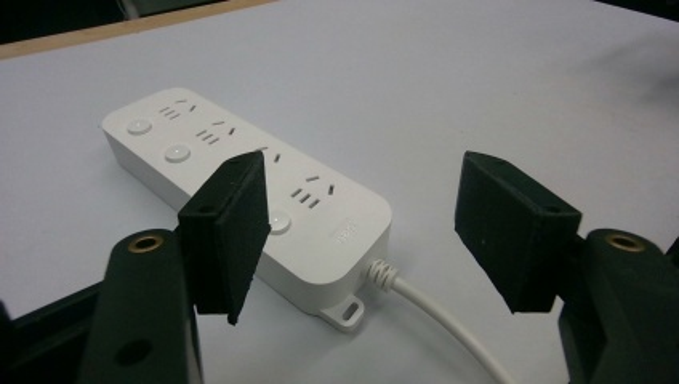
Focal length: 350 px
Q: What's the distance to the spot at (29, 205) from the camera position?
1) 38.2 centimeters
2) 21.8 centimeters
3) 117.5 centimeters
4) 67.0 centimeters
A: 2)
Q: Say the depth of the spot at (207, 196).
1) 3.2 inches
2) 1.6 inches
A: 1)
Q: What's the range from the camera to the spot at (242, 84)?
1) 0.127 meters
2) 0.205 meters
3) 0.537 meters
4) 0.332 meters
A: 4)
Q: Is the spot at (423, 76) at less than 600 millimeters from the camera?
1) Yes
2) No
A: 1)
